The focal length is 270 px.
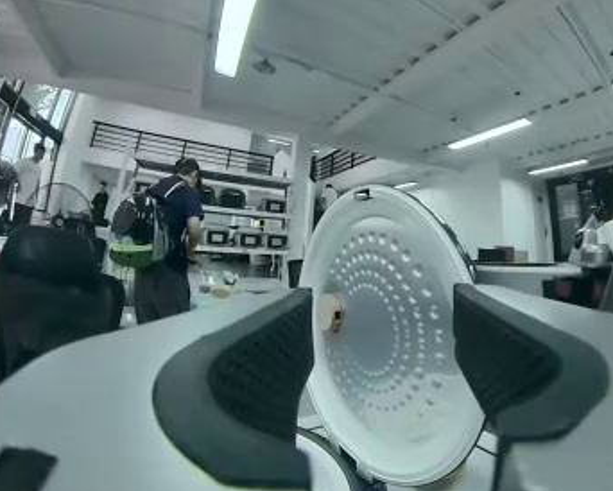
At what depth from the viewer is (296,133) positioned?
367.5 centimetres

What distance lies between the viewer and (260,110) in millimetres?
3482

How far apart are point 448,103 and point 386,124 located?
3.405 feet

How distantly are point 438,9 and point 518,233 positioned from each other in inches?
165.88

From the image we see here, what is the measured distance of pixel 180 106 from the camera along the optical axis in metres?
3.150

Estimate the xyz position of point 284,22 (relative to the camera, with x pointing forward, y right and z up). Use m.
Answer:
(1.734, -0.295, 1.740)

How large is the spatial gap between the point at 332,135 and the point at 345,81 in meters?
1.283

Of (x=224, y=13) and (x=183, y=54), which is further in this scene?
(x=183, y=54)

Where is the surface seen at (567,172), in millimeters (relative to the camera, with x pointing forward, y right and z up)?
(3509, 4954, 1085)

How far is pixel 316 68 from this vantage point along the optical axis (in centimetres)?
233.6

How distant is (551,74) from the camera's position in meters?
1.601

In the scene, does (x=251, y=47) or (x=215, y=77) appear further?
(x=215, y=77)

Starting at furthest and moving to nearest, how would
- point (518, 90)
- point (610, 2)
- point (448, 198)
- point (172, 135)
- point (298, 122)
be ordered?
point (172, 135) > point (448, 198) > point (298, 122) > point (518, 90) > point (610, 2)

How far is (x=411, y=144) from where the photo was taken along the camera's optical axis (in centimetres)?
415.3

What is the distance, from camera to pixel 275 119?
3.565 m

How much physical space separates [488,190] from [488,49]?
9.890 ft

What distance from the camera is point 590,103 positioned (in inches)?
69.64

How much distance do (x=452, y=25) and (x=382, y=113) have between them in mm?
1737

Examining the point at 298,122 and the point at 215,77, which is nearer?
the point at 215,77

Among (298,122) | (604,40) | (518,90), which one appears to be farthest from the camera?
(298,122)

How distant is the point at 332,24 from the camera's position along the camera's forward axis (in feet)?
5.489

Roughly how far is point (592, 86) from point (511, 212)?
261.9cm

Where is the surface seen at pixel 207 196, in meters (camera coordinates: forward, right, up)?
(3.043, -1.114, 0.501)
